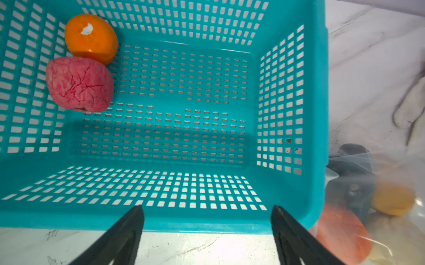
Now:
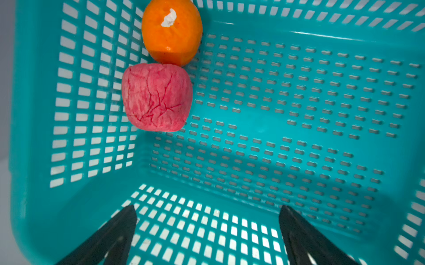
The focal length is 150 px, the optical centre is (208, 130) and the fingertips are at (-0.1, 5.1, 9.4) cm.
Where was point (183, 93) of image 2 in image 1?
[102, 77]
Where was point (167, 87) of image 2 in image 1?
[86, 71]
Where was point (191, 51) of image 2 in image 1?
[108, 53]
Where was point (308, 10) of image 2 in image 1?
[189, 32]
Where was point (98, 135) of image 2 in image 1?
[20, 115]
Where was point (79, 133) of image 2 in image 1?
[1, 110]
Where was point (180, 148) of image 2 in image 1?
[108, 131]
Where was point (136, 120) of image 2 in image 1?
[60, 97]
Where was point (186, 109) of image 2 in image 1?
[107, 92]
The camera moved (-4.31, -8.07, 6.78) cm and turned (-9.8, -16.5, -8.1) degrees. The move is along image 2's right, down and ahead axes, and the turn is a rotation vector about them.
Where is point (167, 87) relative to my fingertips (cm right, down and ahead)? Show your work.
In image 1: (86, 71)
Lens distortion: small
With the camera's turn undone = (86, 71) rotated by (9.8, 16.5, 8.1) degrees = (148, 39)
Parallax in y = 39 − 87 = -48 px
Pixels from centre = 39 − 130 = -91 px
Depth = (focal length × move down − pixels from centre × move ahead) / parallax = (150 × (-8.07) − (-91) × 6.78) / (-48) = (-1210.5 − (-616.98)) / (-48) = -593.52 / (-48) = 12.4 cm
Right of the camera ≈ -3.4 cm
Down from the camera ≈ -3.3 cm
From the fingertips = (right, down, depth) − fingertips = (-3.4, -3.3, 12.4) − (-0.1, 5.1, 9.4) = (-3.3, -8.4, 3.0) cm
If I closed now, would that point be between the fingertips? no
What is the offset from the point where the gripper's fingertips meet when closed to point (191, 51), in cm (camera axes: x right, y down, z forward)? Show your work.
In image 1: (108, 53)
Lens distortion: small
With the camera's turn undone = (108, 53) rotated by (9.8, 16.5, 8.1) degrees = (167, 20)
Parallax in y = 20 − 51 = -31 px
Pixels from centre = 20 − 130 = -110 px
Depth = (focal length × move down − pixels from centre × move ahead) / parallax = (150 × (-8.07) − (-110) × 6.78) / (-31) = (-1210.5 − (-745.8)) / (-31) = -464.7 / (-31) = 15.0 cm
Right of the camera ≈ -1.8 cm
Down from the camera ≈ -7.4 cm
From the fingertips = (right, down, depth) − fingertips = (-1.8, -7.4, 15.0) − (-0.1, 5.1, 9.4) = (-1.7, -12.5, 5.6) cm
If I closed now, would that point be between the fingertips? no
